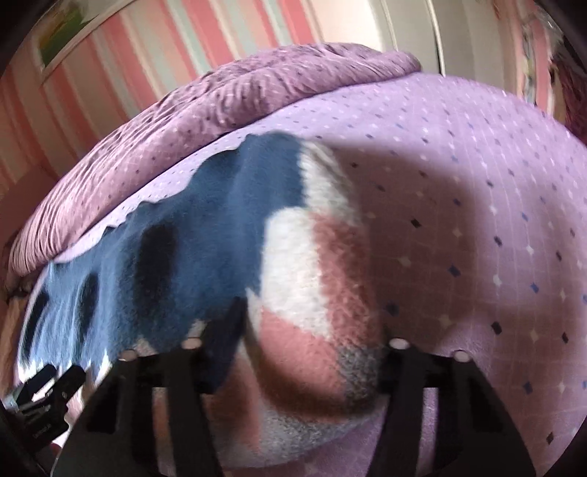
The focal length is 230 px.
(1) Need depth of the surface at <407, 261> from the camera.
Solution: 13.9 cm
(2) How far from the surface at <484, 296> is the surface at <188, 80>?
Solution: 157.1 cm
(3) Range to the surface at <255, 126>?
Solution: 43.8 cm
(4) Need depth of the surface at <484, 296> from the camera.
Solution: 10.2 cm
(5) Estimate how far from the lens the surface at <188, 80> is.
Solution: 101.6 cm
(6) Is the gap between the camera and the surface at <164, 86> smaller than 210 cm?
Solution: Yep
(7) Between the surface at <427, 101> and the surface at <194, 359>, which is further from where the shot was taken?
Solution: The surface at <427, 101>
